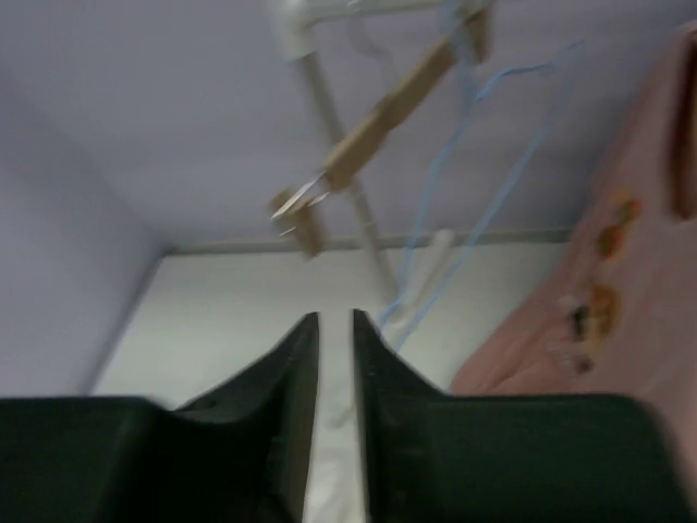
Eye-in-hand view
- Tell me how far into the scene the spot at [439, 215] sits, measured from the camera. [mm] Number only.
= 765
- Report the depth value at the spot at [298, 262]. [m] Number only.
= 0.847
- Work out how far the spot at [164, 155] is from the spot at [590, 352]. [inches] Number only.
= 28.7
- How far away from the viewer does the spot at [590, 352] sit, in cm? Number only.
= 43.9
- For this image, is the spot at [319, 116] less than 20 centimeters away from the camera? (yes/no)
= No.
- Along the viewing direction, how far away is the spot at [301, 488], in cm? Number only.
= 9.2
